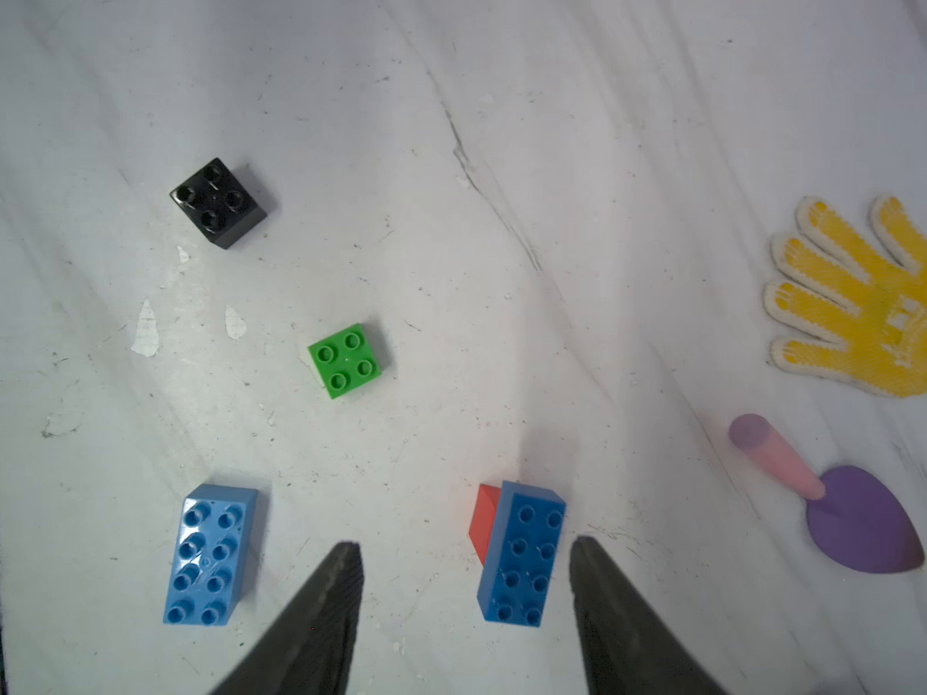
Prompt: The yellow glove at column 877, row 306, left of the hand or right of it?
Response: right

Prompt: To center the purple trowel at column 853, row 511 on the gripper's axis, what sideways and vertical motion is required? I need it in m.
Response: right: 0.310; down: 0.166

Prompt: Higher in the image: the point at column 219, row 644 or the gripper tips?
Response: the gripper tips

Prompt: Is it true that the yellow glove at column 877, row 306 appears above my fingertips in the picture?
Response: yes

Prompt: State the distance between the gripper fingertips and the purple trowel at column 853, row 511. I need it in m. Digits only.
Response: 0.387

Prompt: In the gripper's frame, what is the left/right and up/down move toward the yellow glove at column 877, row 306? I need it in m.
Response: right: 0.335; down: 0.032

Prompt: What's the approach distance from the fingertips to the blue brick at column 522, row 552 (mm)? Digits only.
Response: 74

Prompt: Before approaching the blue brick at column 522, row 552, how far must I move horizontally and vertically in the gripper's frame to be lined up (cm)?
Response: right: 3.0; down: 9.6

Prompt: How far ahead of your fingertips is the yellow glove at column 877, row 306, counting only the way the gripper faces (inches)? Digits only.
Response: 9.3

